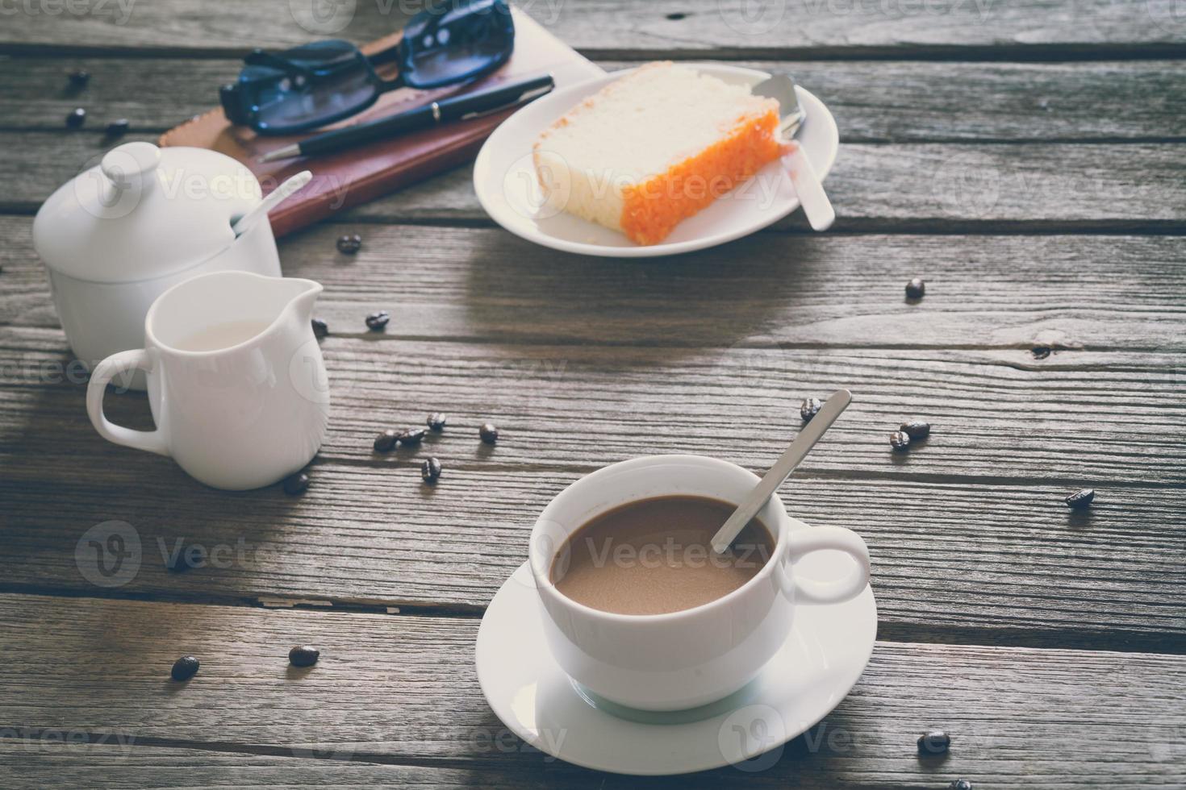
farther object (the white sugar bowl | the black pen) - The black pen.
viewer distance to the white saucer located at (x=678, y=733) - 53.8 cm.
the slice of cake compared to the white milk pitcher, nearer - The white milk pitcher.
